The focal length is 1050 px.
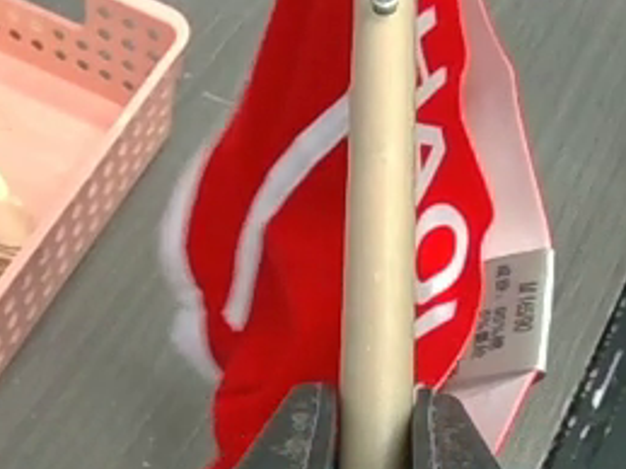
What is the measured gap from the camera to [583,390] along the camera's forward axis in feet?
1.840

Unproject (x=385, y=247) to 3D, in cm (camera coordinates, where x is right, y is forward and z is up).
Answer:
(1.0, 14.2, -0.2)

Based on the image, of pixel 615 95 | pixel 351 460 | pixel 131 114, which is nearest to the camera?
pixel 351 460

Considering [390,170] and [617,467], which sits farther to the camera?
[617,467]

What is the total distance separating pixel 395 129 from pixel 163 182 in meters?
0.462

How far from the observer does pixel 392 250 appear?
0.465ft

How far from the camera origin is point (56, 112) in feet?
2.024

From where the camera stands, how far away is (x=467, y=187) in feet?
0.748

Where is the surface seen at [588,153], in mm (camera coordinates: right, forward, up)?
(175, 656, 51)

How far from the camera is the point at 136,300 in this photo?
0.559 meters

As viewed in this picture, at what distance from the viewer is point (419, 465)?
0.112 metres

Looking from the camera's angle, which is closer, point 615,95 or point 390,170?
point 390,170

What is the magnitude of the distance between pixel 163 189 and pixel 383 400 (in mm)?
480

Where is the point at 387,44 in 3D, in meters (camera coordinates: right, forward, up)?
(0.012, 0.158, 0.028)

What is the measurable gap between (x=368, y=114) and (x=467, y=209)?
0.080 metres

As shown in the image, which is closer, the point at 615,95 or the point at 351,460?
the point at 351,460

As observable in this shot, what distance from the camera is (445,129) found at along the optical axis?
223mm

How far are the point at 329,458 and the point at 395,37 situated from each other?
6.8 centimetres

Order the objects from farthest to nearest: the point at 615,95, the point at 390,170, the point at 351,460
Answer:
the point at 615,95
the point at 390,170
the point at 351,460

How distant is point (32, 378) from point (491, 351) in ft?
1.160

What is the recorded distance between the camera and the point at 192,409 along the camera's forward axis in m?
0.529

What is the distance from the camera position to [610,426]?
0.549 m

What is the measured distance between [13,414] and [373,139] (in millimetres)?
411
